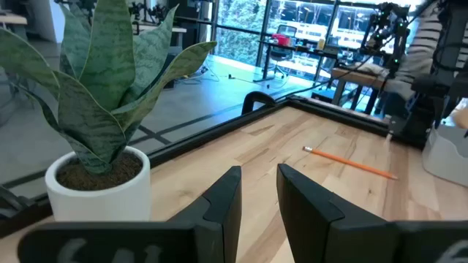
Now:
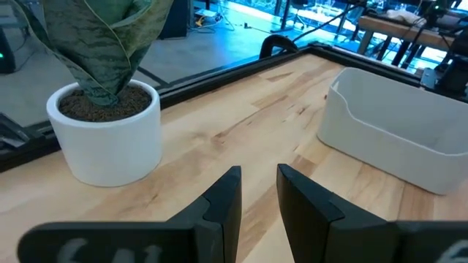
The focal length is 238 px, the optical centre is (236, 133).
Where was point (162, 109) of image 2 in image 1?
[151, 169]
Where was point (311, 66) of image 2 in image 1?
[289, 119]
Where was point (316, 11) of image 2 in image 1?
[294, 61]
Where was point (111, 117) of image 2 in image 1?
[105, 185]
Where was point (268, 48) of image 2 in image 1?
[249, 104]
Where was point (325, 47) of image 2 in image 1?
[301, 100]
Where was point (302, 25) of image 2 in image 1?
[282, 74]
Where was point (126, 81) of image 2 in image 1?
[120, 150]
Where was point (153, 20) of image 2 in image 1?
[147, 104]
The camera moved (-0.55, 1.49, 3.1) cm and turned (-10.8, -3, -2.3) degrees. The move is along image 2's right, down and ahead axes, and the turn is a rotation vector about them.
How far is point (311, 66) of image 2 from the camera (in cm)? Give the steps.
Match in image 1: (289, 119)
Lens distortion: small
With the camera's turn undone = (289, 119) rotated by (10.8, 3, 2.3) degrees = (305, 75)
Shift in y = 75 - 66 = 9 px, too small to triangulate
Depth ≈ 62.3 cm
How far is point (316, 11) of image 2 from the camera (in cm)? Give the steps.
Match in image 1: (294, 61)
Lens distortion: small
With the camera's turn undone = (294, 61) rotated by (10.8, 3, 2.3) degrees = (317, 10)
Shift in x = 317 - 316 = 1 px, too small to triangulate
Depth ≈ 463.9 cm
